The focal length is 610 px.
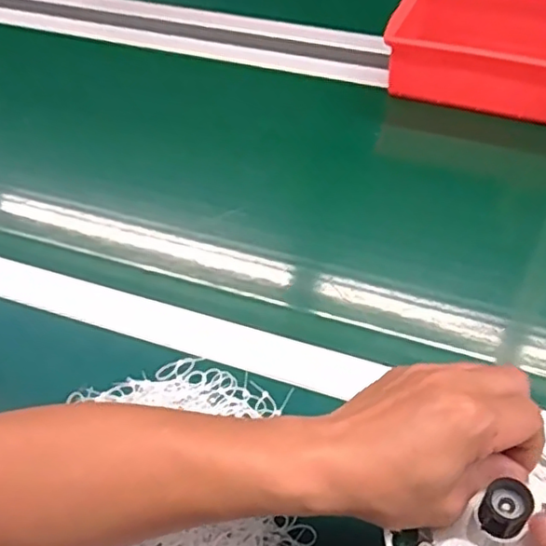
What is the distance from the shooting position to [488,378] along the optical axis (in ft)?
1.03

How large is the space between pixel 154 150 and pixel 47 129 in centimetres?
14.9

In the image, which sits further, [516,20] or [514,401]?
[516,20]

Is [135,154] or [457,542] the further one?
[135,154]

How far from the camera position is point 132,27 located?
36.35 inches

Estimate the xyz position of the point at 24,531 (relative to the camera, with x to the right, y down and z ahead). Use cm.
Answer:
(-12.5, 13.0, 30.2)

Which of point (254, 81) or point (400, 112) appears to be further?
point (254, 81)

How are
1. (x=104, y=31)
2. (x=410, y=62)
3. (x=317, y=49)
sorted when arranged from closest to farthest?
1. (x=410, y=62)
2. (x=317, y=49)
3. (x=104, y=31)

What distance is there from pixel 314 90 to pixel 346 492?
2.034 ft

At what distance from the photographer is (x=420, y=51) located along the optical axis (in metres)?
0.70

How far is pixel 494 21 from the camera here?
766mm

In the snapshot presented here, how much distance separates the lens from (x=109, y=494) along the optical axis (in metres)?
0.30

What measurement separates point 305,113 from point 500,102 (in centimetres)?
25.3

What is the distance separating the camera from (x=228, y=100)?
0.87m

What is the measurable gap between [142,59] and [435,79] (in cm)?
39.3

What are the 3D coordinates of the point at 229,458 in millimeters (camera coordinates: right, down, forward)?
(-22, 94, 304)

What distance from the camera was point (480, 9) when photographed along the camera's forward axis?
30.11 inches

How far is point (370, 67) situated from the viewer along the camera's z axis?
2.554ft

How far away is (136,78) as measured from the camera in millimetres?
862

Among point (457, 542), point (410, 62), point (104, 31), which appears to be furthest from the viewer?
point (104, 31)

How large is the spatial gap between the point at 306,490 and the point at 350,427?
0.04 meters

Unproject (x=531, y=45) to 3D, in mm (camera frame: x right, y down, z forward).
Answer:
(313, -274, 760)

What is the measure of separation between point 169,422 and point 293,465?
7.1cm
